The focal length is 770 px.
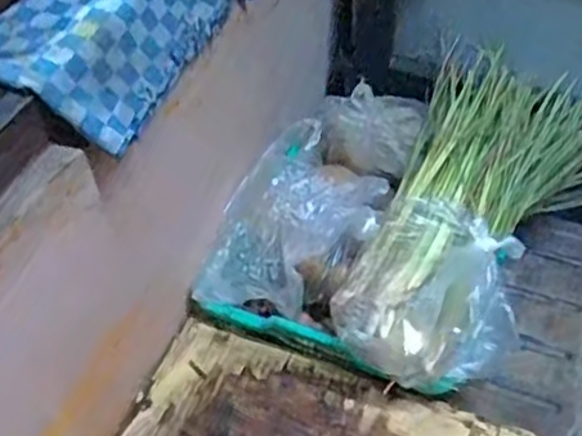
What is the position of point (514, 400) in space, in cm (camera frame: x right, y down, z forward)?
(25.9, 21.2, 89.0)

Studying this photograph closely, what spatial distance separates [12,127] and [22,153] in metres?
0.020

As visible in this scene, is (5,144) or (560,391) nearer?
(5,144)

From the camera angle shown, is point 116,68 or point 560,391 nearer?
point 116,68

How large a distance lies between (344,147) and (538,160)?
25.1cm

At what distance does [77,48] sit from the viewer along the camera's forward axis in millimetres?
608

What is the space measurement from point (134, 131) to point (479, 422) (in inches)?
18.01

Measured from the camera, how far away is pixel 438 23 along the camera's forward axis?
106.0 cm

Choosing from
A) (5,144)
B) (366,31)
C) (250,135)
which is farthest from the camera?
(366,31)

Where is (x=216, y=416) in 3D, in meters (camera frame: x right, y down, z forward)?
(-0.077, 0.206, 0.800)

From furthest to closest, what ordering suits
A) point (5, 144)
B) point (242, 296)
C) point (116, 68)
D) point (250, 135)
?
point (250, 135), point (242, 296), point (116, 68), point (5, 144)

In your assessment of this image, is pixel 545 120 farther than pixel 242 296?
Yes

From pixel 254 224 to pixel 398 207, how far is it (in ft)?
0.544

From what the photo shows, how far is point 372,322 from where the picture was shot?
0.787 meters

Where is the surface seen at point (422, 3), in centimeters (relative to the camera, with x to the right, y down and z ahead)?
(18.1, -29.4, 105.5)

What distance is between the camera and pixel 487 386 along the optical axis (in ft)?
2.927

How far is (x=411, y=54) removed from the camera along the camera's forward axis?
110.0 cm

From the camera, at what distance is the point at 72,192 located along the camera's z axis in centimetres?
60.6

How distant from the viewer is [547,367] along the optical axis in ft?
3.011

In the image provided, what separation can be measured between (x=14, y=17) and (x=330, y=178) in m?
0.404

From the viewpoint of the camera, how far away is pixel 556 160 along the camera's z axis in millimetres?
985

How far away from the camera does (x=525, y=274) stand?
1031 millimetres

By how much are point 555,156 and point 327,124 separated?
0.295 meters
